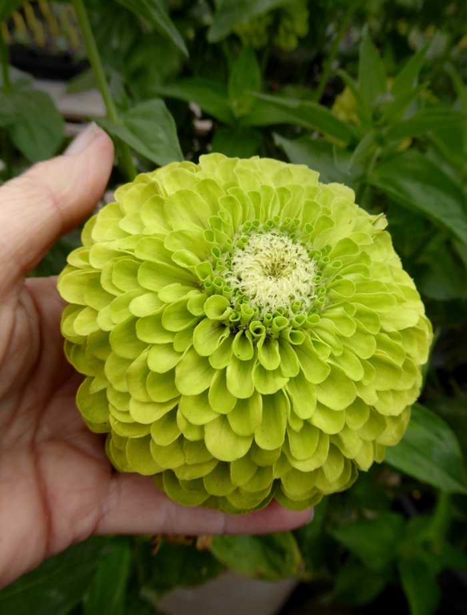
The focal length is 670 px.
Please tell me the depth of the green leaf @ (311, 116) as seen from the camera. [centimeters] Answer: 24.4 centimetres
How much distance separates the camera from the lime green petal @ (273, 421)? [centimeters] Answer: 18.8 centimetres
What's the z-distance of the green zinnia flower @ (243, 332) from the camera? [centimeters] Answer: 19.8 centimetres
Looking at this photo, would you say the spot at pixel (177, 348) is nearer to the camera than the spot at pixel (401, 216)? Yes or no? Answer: yes
